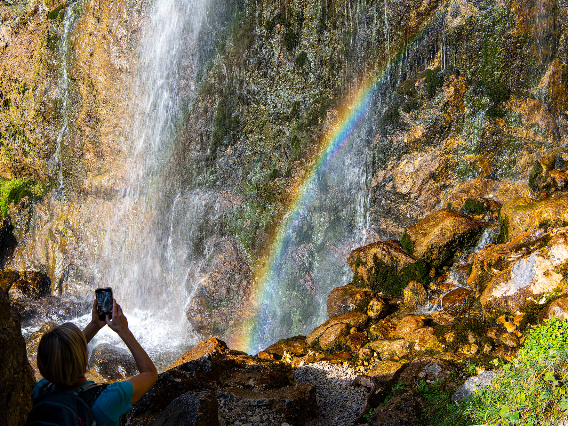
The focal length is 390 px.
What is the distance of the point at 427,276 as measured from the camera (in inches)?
327

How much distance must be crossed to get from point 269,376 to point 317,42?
9033 mm

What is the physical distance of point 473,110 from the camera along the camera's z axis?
9.88m

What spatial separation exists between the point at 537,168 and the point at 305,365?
6861mm

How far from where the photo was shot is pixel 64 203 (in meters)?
14.1

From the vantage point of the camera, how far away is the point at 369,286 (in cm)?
854

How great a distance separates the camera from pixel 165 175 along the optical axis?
12865mm

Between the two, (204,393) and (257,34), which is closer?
(204,393)

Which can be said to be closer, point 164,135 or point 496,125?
point 496,125

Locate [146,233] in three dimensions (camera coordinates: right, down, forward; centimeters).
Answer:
(-452, 67, 1292)

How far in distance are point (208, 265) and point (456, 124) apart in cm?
782

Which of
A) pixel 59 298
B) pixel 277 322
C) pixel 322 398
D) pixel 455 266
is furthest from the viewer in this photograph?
pixel 59 298

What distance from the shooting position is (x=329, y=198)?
36.5 ft

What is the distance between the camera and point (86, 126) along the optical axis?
13.3 m

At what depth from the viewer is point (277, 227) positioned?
1151 centimetres

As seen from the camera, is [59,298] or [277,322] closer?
[277,322]

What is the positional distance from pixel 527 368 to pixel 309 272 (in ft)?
25.7

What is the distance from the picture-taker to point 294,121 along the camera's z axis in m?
11.6

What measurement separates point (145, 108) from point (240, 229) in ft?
16.5

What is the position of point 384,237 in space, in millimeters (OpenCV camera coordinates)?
(2648, 632, 10348)

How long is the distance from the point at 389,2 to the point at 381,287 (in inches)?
283

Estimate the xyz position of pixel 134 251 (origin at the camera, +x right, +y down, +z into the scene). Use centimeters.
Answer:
(-497, 127, 1305)

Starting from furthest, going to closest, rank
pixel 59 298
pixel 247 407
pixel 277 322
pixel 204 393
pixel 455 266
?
pixel 59 298 > pixel 277 322 > pixel 455 266 > pixel 247 407 > pixel 204 393
